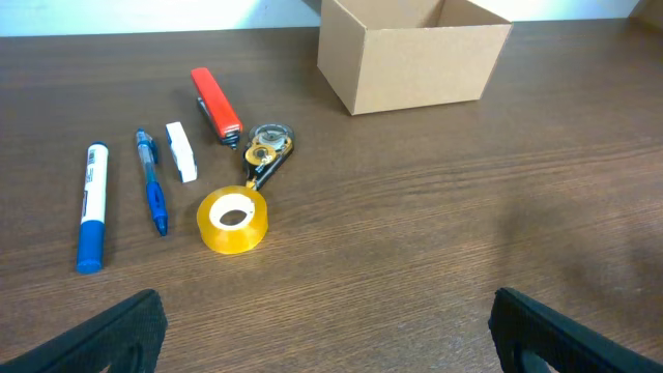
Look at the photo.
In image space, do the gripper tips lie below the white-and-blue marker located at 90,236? yes
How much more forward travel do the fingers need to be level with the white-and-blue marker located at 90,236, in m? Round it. about 0.13 meters
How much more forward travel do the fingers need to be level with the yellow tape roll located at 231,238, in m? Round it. about 0.14 meters
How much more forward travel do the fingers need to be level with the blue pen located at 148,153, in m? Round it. about 0.22 meters
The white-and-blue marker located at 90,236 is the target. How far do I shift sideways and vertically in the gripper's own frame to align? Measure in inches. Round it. 7 inches to the left; 3 inches down
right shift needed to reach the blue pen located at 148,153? no
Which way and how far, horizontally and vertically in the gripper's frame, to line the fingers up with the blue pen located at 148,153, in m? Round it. 0.17 meters to the left; 0.04 meters down
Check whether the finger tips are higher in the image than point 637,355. yes
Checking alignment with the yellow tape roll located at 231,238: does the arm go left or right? left
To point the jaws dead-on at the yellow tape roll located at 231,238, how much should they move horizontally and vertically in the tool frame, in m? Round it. 0.07 meters to the left; 0.07 meters down
